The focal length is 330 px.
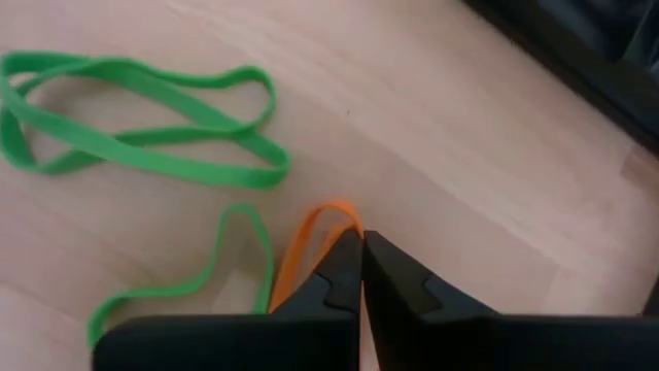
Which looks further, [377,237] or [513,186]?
[513,186]

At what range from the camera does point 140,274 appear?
0.100 metres

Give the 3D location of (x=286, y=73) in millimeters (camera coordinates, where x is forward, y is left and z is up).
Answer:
(108, 14, 36)

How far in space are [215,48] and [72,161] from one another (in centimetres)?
5.3

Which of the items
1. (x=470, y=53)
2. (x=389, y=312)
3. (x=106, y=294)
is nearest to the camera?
(x=389, y=312)

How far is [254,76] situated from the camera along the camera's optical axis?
10.5cm

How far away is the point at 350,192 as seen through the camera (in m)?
0.112

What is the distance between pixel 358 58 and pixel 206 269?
0.084 metres

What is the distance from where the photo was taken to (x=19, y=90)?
3.53 inches

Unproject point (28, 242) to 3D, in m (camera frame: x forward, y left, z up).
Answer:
(0.094, 0.086, -0.016)

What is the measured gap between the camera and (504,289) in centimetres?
12.3

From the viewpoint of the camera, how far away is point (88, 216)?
97 millimetres

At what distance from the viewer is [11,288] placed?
0.093 meters

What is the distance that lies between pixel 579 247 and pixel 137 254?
6.24 inches

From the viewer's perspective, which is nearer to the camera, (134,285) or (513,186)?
(134,285)

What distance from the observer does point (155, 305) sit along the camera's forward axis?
0.329ft

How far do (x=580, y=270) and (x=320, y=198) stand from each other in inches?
4.22
